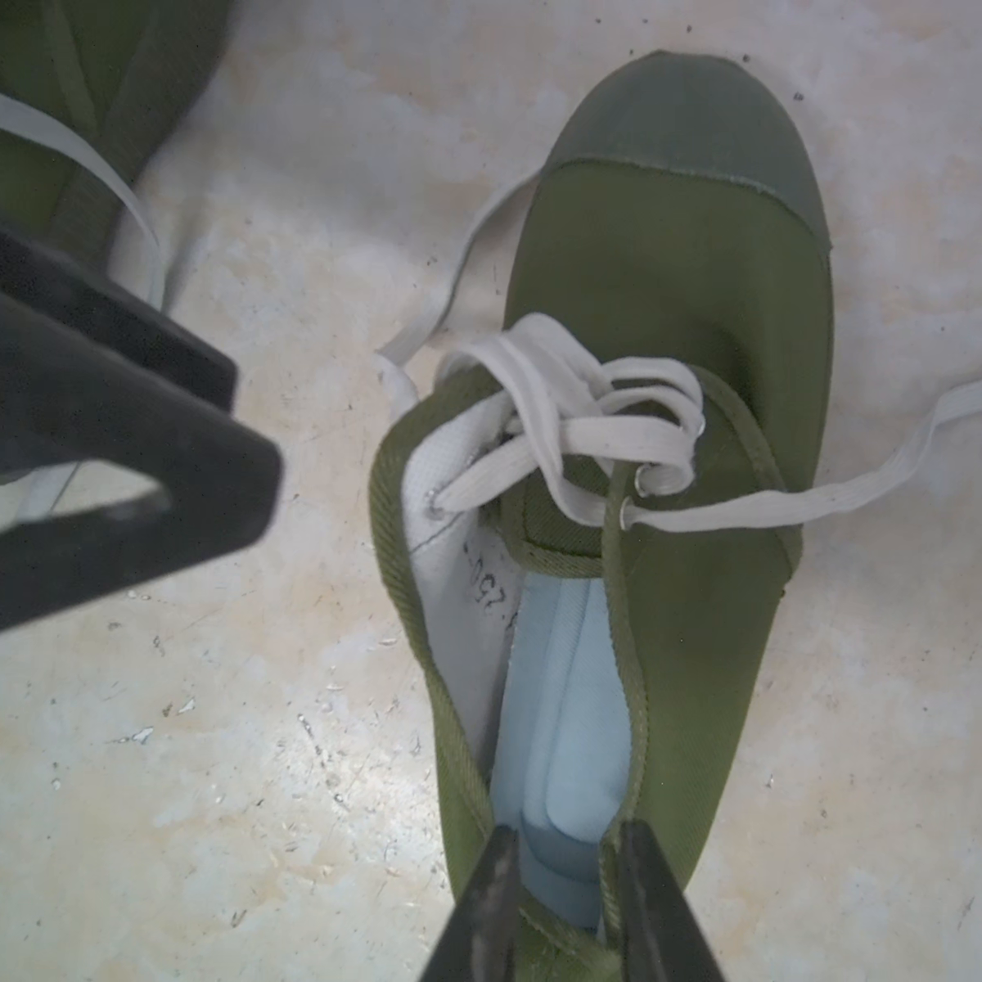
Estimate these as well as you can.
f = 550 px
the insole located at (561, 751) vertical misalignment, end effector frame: 1.5 in down.
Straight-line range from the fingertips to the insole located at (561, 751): 2.4 in.
